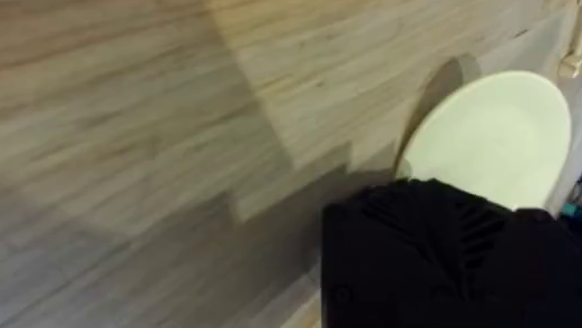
- At what distance from the camera does the point at (16, 176) appear? No need to be exact.
- 84mm
- Can you tell how far the point at (260, 126) is from the camera? No need to be exact.
- 126mm
- Which one is farther, camera-wise: the point at (530, 154) or the point at (413, 56)?
- The point at (530, 154)
- depth from camera for the point at (202, 115)
No need to be exact.
- 110mm
- Say how far the point at (131, 54) is from the point at (260, 126). No need to be exact.
- 45mm
- 37mm — is the point at (131, 54) closer than that to the camera?
- No
- What depth does the camera see the point at (18, 109) at? No need to be exact.
- 80mm
- Between the point at (202, 115) and the point at (413, 56), what's the distance? No need to be exact.
- 109mm
